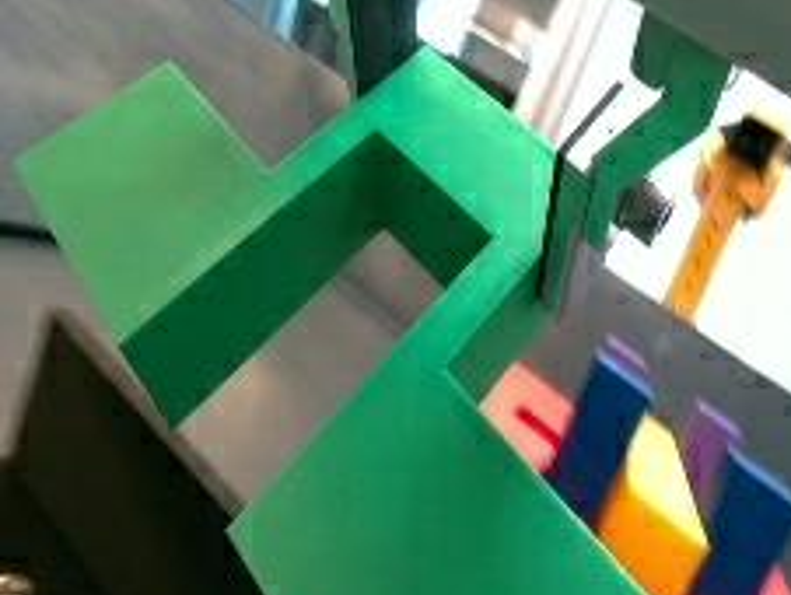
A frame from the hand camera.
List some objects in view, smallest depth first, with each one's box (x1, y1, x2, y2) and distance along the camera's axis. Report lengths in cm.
blue block: [546, 350, 654, 525], 26.1 cm
purple block: [679, 399, 742, 504], 36.9 cm
purple block: [602, 332, 648, 382], 38.9 cm

